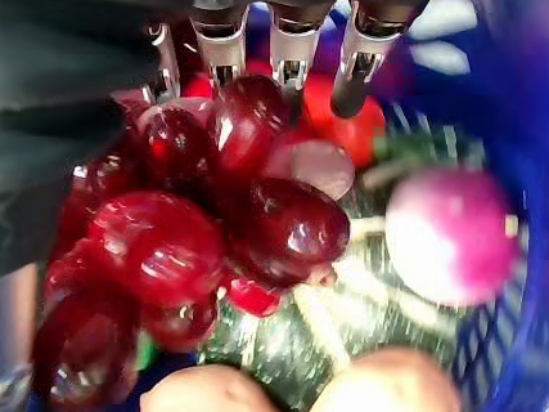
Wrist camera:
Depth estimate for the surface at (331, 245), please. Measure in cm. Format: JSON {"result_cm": 9}
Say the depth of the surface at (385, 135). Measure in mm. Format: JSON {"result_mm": 250}
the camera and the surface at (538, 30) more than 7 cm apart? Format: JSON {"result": true}
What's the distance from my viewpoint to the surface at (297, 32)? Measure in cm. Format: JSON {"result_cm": 13}
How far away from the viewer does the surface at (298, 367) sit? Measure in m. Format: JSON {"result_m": 0.25}
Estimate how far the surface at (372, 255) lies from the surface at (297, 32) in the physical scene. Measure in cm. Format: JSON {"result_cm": 15}
